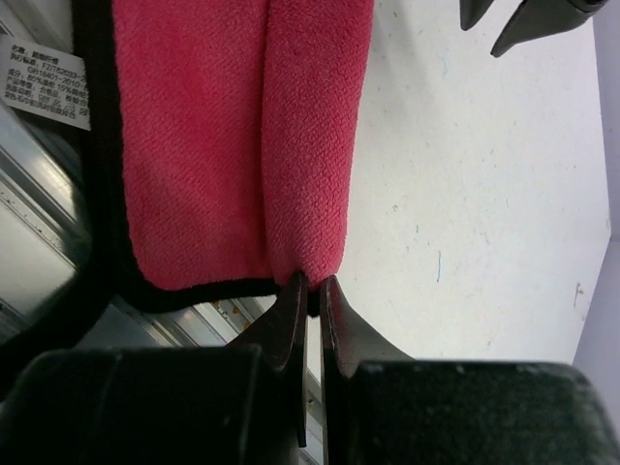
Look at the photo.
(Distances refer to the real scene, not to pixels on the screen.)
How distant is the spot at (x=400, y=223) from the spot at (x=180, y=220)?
Going straight from the spot at (x=180, y=220) to the spot at (x=400, y=223) covers 15.6 centimeters.
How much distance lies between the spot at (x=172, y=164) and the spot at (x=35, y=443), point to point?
The real-world distance between the spot at (x=172, y=164) and the spot at (x=35, y=443) is approximately 12.3 centimeters.
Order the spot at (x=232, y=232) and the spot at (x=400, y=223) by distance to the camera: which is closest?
The nearer to the camera, of the spot at (x=232, y=232) and the spot at (x=400, y=223), is the spot at (x=232, y=232).
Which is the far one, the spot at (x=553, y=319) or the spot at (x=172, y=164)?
Between the spot at (x=553, y=319) and the spot at (x=172, y=164), the object deeper in the scene is the spot at (x=553, y=319).
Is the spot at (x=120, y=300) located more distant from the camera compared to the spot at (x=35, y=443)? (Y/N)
Y.
